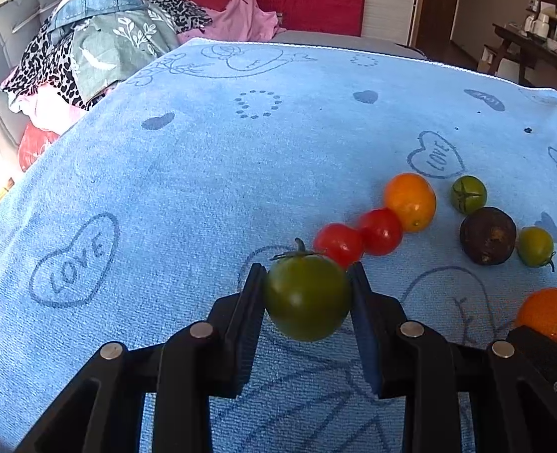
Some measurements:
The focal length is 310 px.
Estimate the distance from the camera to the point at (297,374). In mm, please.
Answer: Maybe 133 mm.
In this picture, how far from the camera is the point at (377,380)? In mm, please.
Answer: The depth is 69 mm.
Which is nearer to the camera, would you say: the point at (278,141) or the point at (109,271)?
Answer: the point at (109,271)
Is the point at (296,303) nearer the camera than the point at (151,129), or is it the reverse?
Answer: The point at (296,303) is closer to the camera.
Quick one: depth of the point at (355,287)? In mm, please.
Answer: That's 106 mm.
